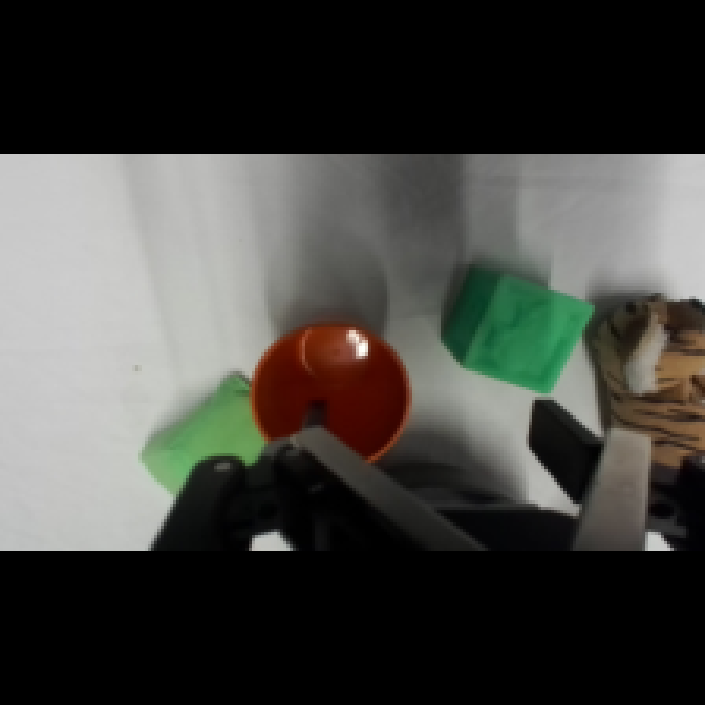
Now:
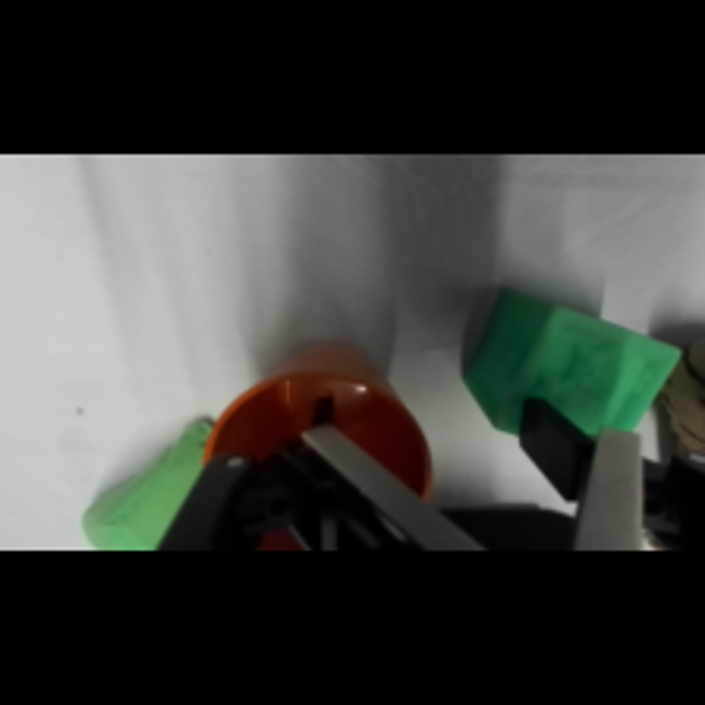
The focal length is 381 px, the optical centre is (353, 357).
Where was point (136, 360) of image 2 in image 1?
[182, 326]
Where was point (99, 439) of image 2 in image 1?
[151, 390]
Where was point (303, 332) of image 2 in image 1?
[315, 301]
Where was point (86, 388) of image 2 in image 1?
[142, 349]
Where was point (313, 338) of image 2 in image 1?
[322, 306]
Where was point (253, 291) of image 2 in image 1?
[275, 269]
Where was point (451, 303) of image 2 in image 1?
[431, 278]
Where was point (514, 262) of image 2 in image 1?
[480, 245]
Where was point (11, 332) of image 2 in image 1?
[82, 304]
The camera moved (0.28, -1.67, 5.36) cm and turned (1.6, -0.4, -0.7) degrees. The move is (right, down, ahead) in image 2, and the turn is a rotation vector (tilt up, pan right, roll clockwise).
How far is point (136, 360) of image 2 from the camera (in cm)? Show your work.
In image 1: (182, 326)
Lens distortion: small
With the camera's turn undone = (182, 326) rotated by (-1.6, 0.4, 0.7) degrees = (186, 335)
Parallax in x = 186 - 136 = 50 px
Pixels from centre = 186 - 353 = -167 px
Depth = (focal length · move right - pixels from centre · move ahead) / parallax = (381 · 0.28 - (-167) · 5.36) / 50 = (106.68 - (-895.12)) / 50 = 1001.8 / 50 = 20.0 cm
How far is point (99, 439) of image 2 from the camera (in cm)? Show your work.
In image 1: (151, 390)
Lens distortion: small
With the camera's turn undone = (151, 390) rotated by (-1.6, 0.4, 0.7) degrees = (153, 398)
Parallax in x = 153 - 99 = 54 px
Pixels from centre = 153 - 353 = -200 px
Depth = (focal length · move right - pixels from centre · move ahead) / parallax = (381 · 0.28 - (-200) · 5.36) / 54 = (106.68 - (-1072)) / 54 = 1178.68 / 54 = 21.8 cm
